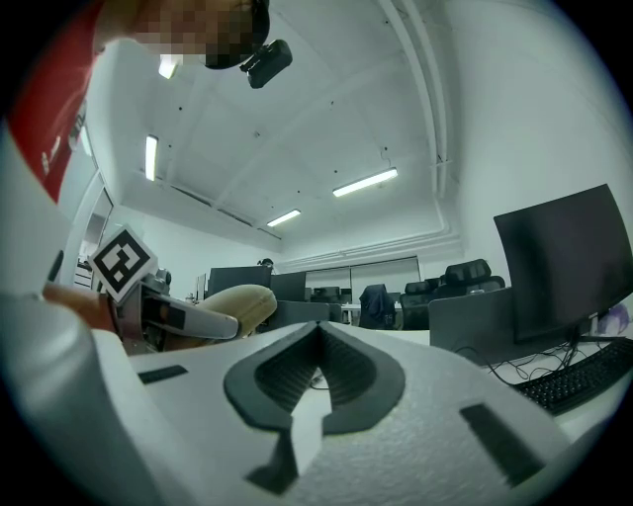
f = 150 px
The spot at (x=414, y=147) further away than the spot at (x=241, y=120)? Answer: yes
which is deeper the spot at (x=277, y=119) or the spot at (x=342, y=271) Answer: the spot at (x=342, y=271)
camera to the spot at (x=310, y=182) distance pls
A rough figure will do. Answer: around 3.1 m
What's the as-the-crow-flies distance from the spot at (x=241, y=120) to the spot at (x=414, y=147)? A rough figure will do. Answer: around 2.9 m
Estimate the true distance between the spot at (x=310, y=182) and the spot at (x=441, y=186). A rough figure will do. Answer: around 2.6 m
